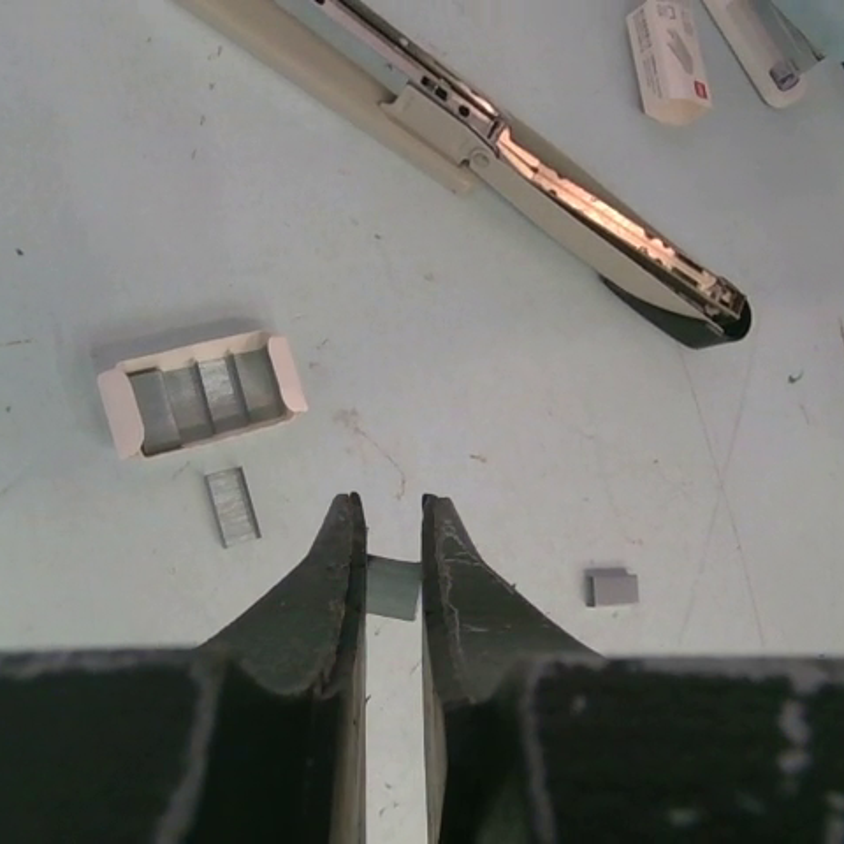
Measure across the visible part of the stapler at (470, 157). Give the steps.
Actual size ~ 3.7 cm
Endpoints: (449, 188), (503, 110)
Size in pixels = sqrt((503 - 449)**2 + (188 - 110)**2) = 95 px
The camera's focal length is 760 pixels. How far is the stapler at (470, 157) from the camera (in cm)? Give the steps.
Distance from the camera = focal length * actual size / size in pixels = 760 * 3.7 / 95 = 29.6 cm
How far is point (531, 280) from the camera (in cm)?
33.1
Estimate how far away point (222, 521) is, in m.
0.262
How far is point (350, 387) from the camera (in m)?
0.290
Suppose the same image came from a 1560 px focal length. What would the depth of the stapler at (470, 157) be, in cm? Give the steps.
Distance from the camera = focal length * actual size / size in pixels = 1560 * 3.7 / 95 = 60.8 cm
